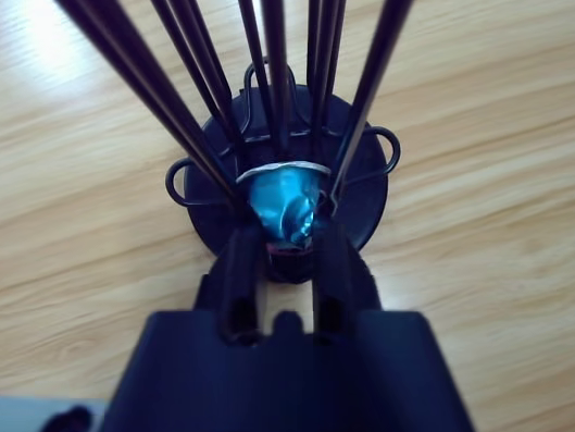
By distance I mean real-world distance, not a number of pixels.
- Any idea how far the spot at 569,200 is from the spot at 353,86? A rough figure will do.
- 13 cm
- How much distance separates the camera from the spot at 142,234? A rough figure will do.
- 18 cm
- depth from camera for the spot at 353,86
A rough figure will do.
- 19 cm
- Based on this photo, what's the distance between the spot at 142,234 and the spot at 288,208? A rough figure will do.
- 11 cm
